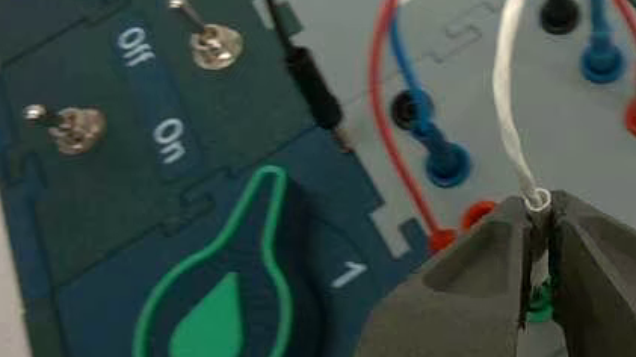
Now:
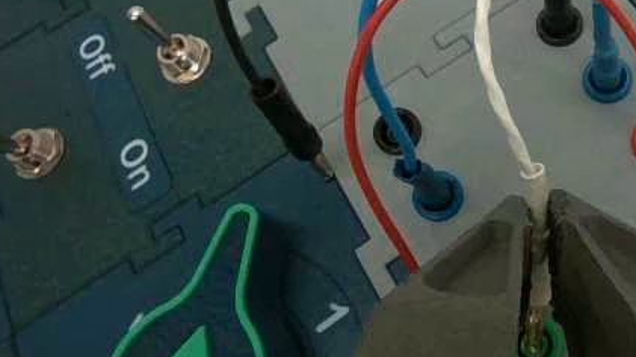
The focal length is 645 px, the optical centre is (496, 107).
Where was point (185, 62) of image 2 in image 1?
[217, 49]
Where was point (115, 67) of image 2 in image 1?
[153, 55]
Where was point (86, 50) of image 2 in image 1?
[126, 41]
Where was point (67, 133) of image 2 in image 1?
[106, 114]
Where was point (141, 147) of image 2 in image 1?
[175, 125]
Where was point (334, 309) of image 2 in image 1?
[350, 266]
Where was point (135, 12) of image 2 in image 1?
[176, 1]
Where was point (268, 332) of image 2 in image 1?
[291, 279]
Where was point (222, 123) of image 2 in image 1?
[250, 104]
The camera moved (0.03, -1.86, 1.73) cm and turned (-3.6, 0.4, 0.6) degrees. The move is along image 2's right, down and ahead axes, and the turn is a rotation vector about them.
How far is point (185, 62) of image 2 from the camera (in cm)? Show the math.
In image 1: (217, 49)
Lens distortion: small
Without the rotation = (217, 49) rotated by (3.6, -0.4, -0.6) degrees = (209, 11)
Parallax in y = 11 - 62 = -51 px
Pixels from centre = 11 - 107 = -96 px
Depth = (focal length * move down - pixels from centre * move ahead) / parallax = (645 * (-1.86) - (-96) * 1.73) / (-51) = (-1199.7 - (-166.08)) / (-51) = -1033.62 / (-51) = 20.3 cm
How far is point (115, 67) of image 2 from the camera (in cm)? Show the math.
In image 1: (153, 55)
Lens distortion: small
Without the rotation = (153, 55) rotated by (3.6, -0.4, -0.6) degrees = (144, 17)
Parallax in y = 17 - 67 = -50 px
Pixels from centre = 17 - 107 = -90 px
Depth = (focal length * move down - pixels from centre * move ahead) / parallax = (645 * (-1.86) - (-90) * 1.73) / (-50) = (-1199.7 - (-155.7)) / (-50) = -1044 / (-50) = 20.9 cm
